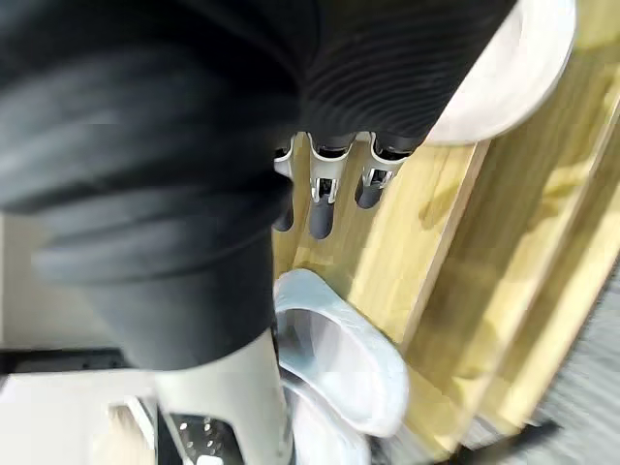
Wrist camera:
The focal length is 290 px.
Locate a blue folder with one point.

No blue folder in view, so I can't say.

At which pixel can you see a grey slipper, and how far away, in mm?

(339, 358), 296 mm

